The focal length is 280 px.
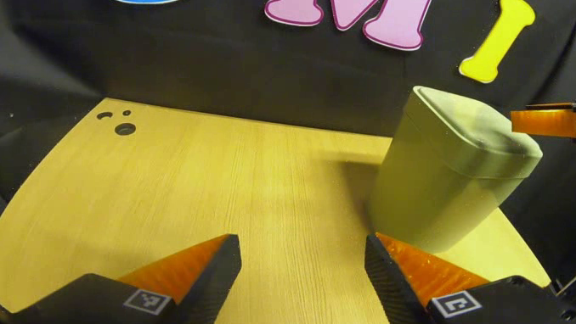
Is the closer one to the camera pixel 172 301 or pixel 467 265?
pixel 172 301

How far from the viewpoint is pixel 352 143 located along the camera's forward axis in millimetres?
737

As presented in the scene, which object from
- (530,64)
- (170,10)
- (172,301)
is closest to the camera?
(172,301)

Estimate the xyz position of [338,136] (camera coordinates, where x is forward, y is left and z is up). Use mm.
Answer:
(752, -142, 81)

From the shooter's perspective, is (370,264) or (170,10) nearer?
(370,264)

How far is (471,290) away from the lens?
0.073m

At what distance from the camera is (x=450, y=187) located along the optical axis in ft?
1.034

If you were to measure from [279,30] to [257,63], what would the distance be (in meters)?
0.098

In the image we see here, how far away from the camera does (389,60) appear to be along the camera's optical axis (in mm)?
539

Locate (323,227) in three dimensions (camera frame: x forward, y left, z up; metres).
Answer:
(0.486, -0.063, -0.139)

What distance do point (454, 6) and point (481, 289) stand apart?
62.6 centimetres

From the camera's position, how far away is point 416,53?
1.680ft

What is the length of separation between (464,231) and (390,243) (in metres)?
0.389

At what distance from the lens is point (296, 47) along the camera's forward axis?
0.514 m

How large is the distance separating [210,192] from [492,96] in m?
0.785

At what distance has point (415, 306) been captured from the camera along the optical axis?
0.079 metres

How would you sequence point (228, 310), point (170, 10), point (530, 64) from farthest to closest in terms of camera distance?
point (530, 64)
point (170, 10)
point (228, 310)

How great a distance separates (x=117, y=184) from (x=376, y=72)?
61.8 cm

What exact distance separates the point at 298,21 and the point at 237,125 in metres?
0.348

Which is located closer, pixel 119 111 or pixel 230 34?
pixel 230 34

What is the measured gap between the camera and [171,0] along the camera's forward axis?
39.7 cm

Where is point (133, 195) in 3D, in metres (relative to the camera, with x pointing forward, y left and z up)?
(0.448, 0.285, -0.081)

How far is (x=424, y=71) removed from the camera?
54.5cm
